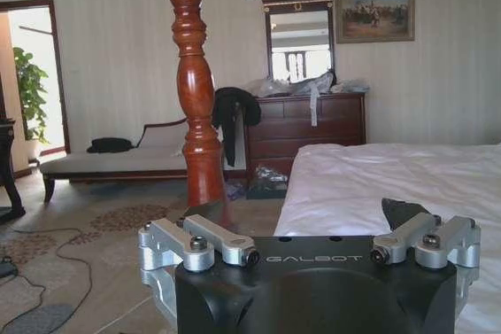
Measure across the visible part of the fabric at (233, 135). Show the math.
Real size ≈ 70.6 cm
Endpoints: (230, 165), (240, 88)
Size in pixels = √((240 − 230)² + (165 − 88)²) = 78 px
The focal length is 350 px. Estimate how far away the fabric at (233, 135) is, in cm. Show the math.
Distance from the camera = focal length × real size / size in pixels = 350 × 70.6 / 78 = 316.8 cm
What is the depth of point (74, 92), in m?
3.965
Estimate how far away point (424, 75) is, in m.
3.681
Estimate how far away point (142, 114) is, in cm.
392.8
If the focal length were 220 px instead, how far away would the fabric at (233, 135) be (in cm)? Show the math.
Distance from the camera = focal length × real size / size in pixels = 220 × 70.6 / 78 = 199.1 cm
